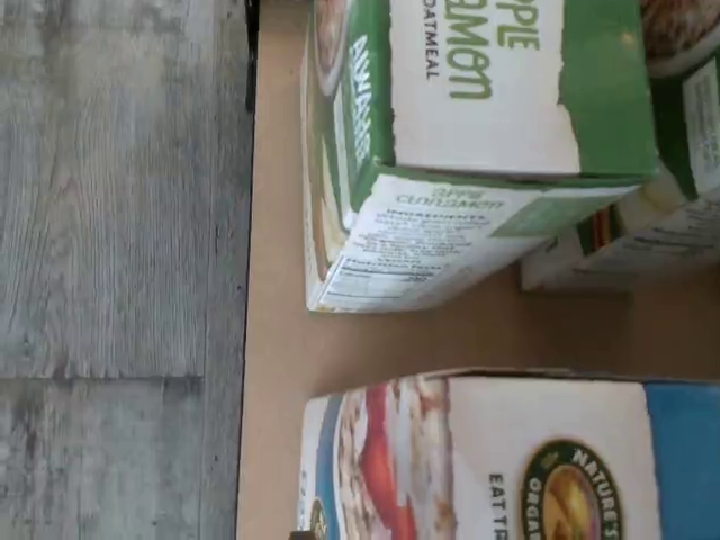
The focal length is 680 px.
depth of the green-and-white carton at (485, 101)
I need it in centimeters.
around 14.8 cm
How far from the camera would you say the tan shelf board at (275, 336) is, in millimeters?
around 332 mm
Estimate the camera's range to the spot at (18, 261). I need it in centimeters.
around 40.1 cm
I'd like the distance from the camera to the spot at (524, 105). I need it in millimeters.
around 149 mm
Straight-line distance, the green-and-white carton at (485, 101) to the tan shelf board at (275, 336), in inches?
around 8.2 in
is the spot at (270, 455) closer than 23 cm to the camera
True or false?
false
